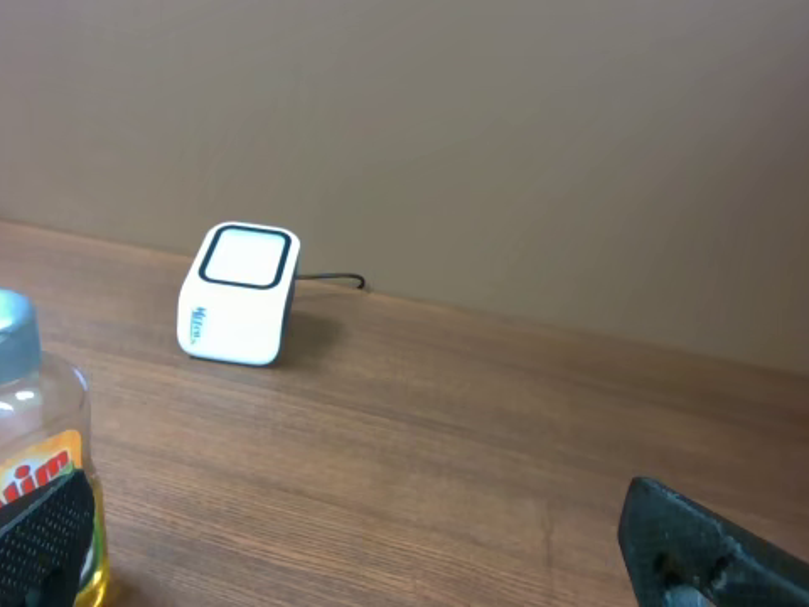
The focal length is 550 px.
1. Tell me whether the jaws would still fall short of the yellow bottle once pushed 50 mm along their axis.
yes
2. how far sideways is the yellow bottle from the tool tip
In mm, please. Roughly is fine. Leave out the unit. Use signs: + is right.
-128
